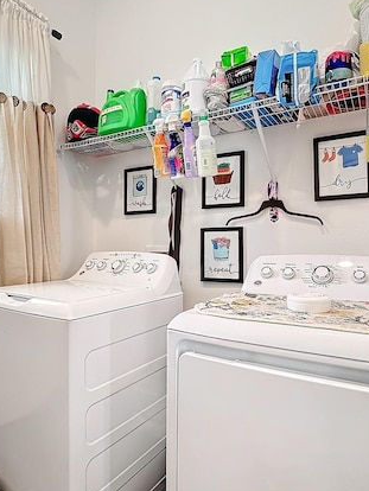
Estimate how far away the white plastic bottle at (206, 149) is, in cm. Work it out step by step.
Edge pixels: (204, 114), (208, 177)
Actual span: about 29.2 cm
Span in pixels = sqrt((208 - 204)^2 + (177 - 114)^2) = 63 px
Focal length: about 330 px
Distance from the camera = focal length * actual span / span in pixels = 330 * 29.2 / 63 = 153.0 cm
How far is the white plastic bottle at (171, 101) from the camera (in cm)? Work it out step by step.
Edge pixels: (168, 81), (167, 121)
Actual span: about 20.4 cm
Span in pixels = sqrt((168 - 167)^2 + (121 - 81)^2) = 40 px
Distance from the camera = focal length * actual span / span in pixels = 330 * 20.4 / 40 = 168.3 cm
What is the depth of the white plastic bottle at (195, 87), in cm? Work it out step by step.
Edge pixels: (197, 58), (194, 116)
Actual span: about 27.9 cm
Span in pixels = sqrt((197 - 194)^2 + (116 - 58)^2) = 58 px
Distance from the camera = focal length * actual span / span in pixels = 330 * 27.9 / 58 = 158.7 cm
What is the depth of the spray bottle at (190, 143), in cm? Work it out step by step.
Edge pixels: (187, 109), (190, 177)
Actual span: about 33.2 cm
Span in pixels = sqrt((190 - 187)^2 + (177 - 109)^2) = 68 px
Distance from the camera = focal length * actual span / span in pixels = 330 * 33.2 / 68 = 161.1 cm
